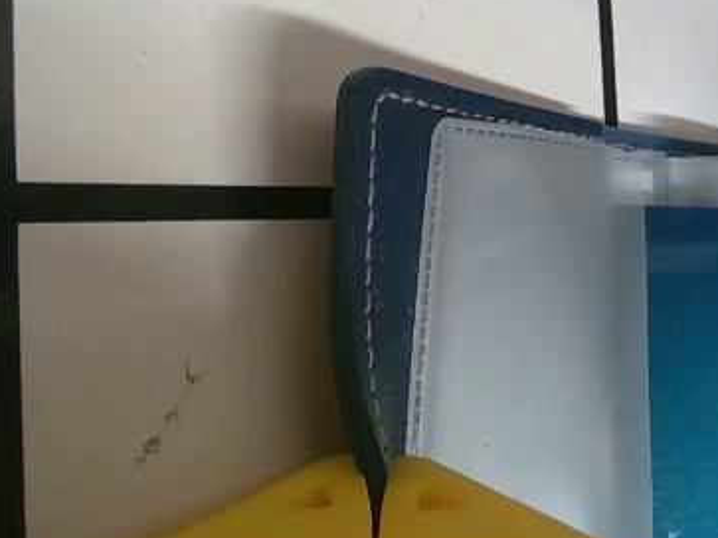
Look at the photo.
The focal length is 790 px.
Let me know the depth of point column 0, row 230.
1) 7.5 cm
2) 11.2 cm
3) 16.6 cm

1

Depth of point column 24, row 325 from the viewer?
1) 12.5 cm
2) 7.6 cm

2

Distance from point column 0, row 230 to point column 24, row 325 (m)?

0.009 m.

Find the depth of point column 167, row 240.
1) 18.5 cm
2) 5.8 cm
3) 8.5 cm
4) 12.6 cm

3

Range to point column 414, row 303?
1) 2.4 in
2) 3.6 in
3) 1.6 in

2

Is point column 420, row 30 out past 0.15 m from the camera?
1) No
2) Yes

1

